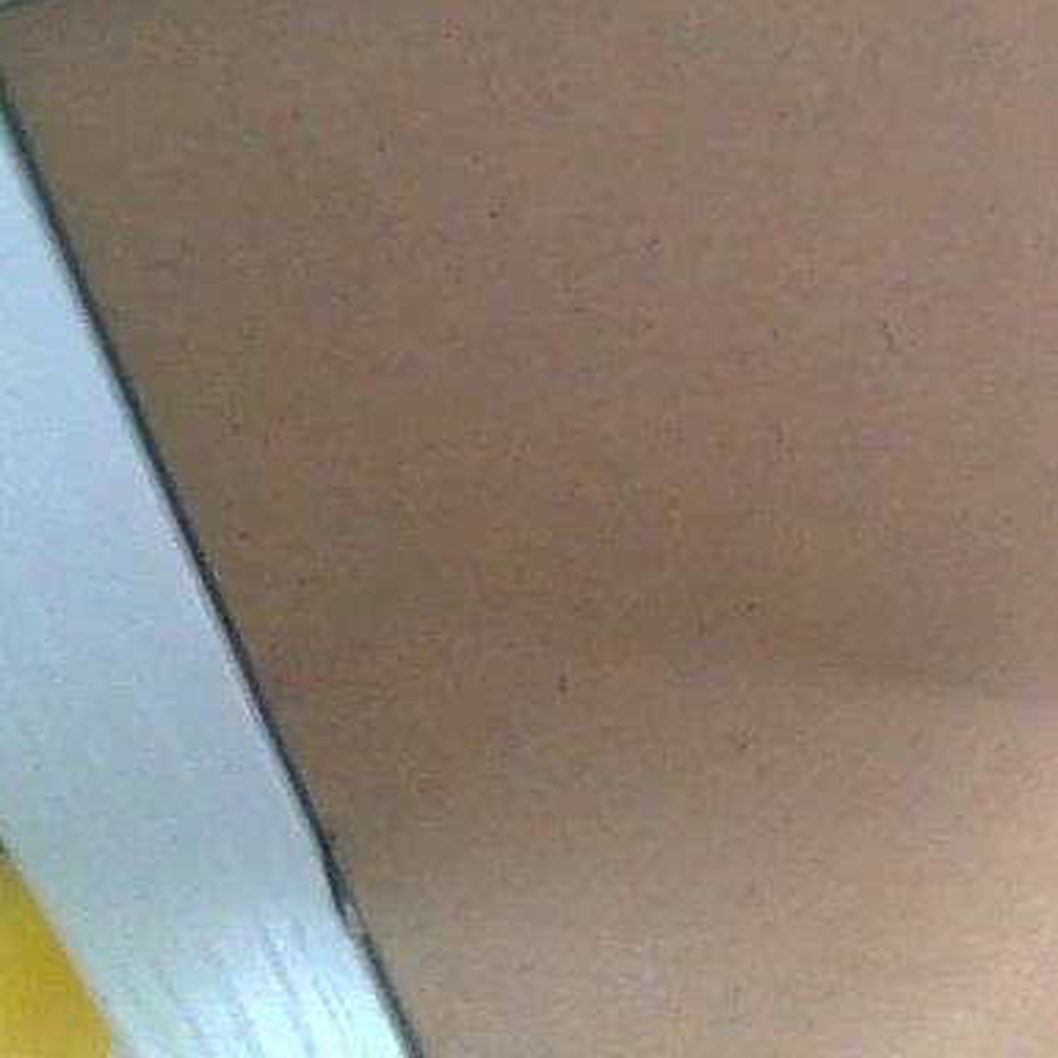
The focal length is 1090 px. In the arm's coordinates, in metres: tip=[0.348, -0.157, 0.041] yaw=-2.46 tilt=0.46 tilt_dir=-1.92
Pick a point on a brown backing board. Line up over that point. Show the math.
Brown backing board: pixel (821, 368)
Spot straight below the gripper: (608, 832)
Gap right in the image: about 0.020 m
Gap up in the image: about 0.045 m
Image right, in the arm's axes = (cos(yaw), sin(yaw)) = (cos(-2.46), sin(-2.46)) = (-0.777, -0.630)
Image up, in the arm's axes = (-sin(yaw), cos(yaw)) = (0.630, -0.777)
Move = gap right * image right + gap up * image up = 0.020 * (-0.777, -0.630) + 0.045 * (0.630, -0.777) = (0.013, -0.048) m
Goal = tip + move = (0.348, -0.157) + (0.013, -0.048) = (0.361, -0.205) m
Length of the move = sqrt(0.013^2 + (-0.048)^2) = 0.050 m
Lined up to begin with (within 0.02 m)? 0.050 >= 0.02, so no
